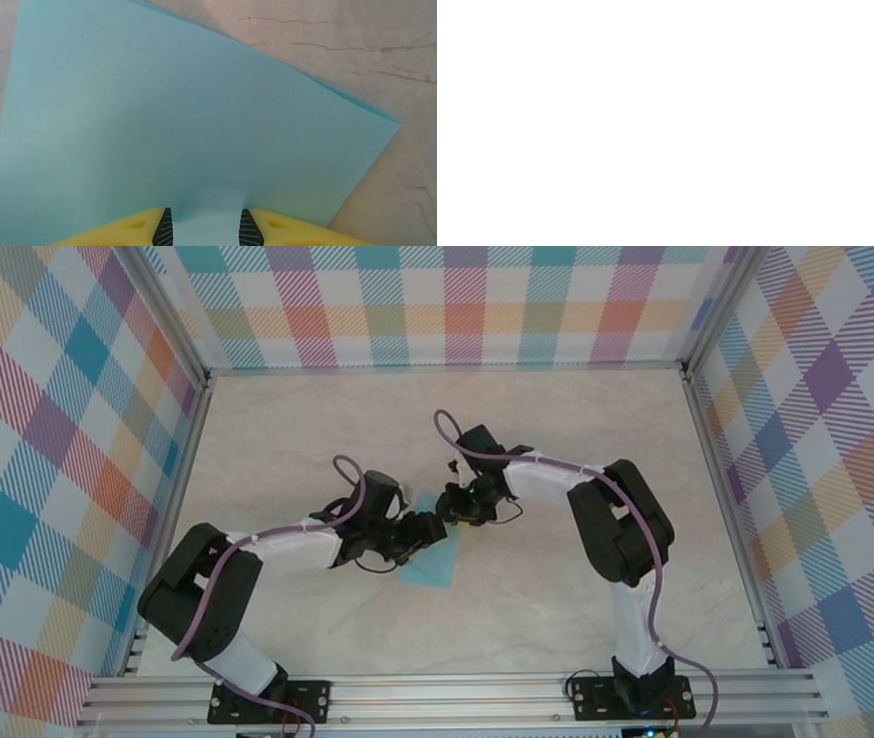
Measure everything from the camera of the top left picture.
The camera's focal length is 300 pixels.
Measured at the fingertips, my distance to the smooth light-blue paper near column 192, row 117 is 3.4 cm.
